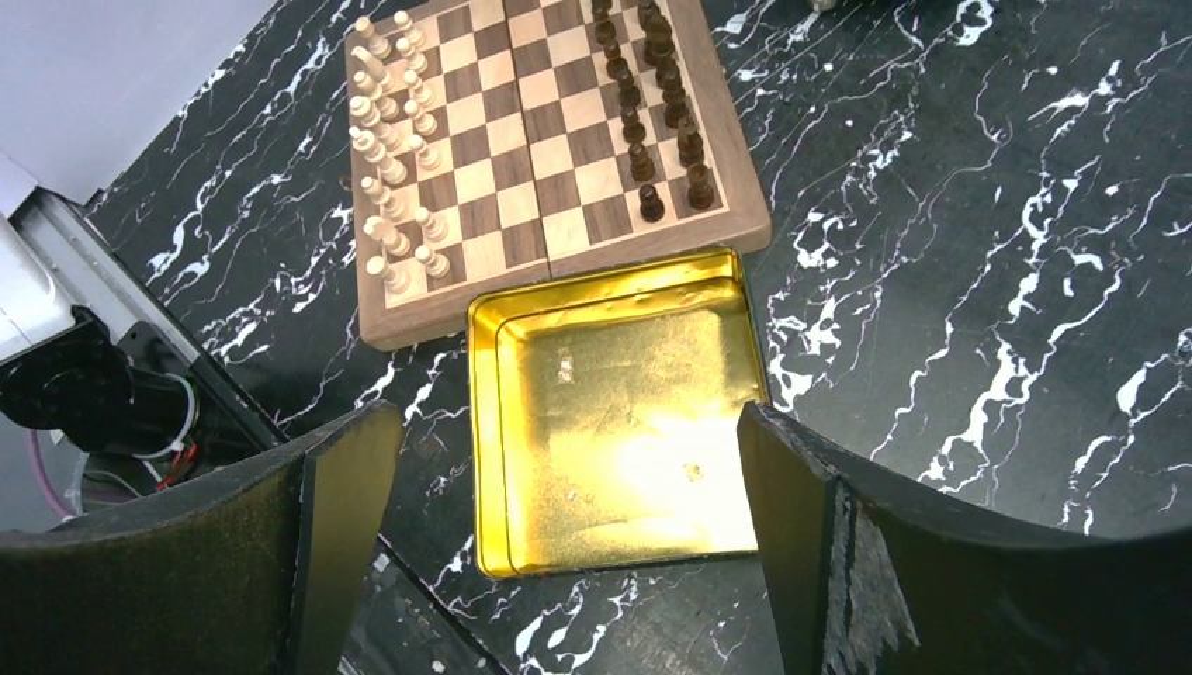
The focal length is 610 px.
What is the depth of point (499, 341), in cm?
40.9
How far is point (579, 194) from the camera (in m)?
0.414
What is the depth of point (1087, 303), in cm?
34.2
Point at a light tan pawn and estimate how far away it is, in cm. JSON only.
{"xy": [436, 263], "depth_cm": 41.0}
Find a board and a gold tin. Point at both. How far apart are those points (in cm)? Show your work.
Board: at (532, 186), depth ≈ 42.6 cm
Gold tin: at (614, 364), depth ≈ 39.6 cm
Offset across the image ≈ 13.6 cm
Depth offset = 42.6 − 39.6 = 3.0 cm
Distance = √(offset across the image² + depth offset²) = √(13.6² + 3.0²) = 13.9 cm
